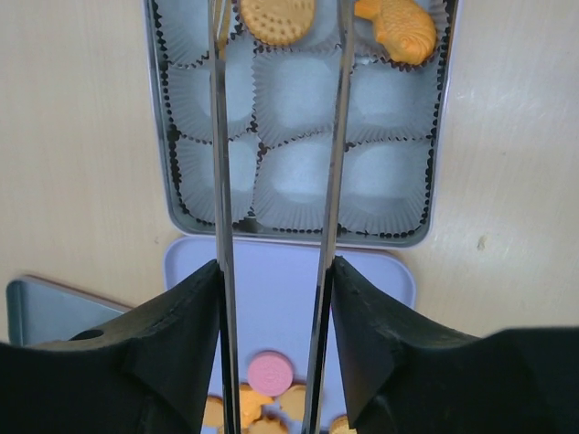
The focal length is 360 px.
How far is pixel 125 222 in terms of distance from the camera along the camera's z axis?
33.1cm

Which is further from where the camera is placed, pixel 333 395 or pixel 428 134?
pixel 333 395

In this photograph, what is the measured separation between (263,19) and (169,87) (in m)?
0.076

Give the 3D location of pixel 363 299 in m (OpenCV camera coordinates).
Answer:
(0.020, 0.022, 0.096)

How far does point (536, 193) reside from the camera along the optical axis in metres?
0.265

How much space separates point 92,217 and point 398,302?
0.322m

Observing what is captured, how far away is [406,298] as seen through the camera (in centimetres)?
31.0

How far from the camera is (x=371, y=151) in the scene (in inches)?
10.17

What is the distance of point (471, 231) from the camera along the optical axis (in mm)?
282

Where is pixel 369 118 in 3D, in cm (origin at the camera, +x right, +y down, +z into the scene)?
(5.5, -6.8, 24.9)

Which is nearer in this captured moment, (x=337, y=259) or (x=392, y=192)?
(x=337, y=259)

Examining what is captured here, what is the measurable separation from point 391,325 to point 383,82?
0.203 m

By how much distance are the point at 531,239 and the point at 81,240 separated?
39.5cm

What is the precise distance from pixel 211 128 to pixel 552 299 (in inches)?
11.86

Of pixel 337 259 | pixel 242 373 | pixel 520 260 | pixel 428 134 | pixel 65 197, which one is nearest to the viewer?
pixel 337 259

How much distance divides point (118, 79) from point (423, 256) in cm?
28.5

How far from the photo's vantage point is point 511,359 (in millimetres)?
32

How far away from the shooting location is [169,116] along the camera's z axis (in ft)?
0.810

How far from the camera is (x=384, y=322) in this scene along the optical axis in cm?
8.1

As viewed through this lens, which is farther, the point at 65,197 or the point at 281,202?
the point at 65,197

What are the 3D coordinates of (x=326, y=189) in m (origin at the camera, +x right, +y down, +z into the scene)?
(0.028, -0.021, 0.277)

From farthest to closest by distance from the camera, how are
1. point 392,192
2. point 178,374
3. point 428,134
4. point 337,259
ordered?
point 392,192
point 428,134
point 337,259
point 178,374

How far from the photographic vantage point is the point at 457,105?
0.255 m
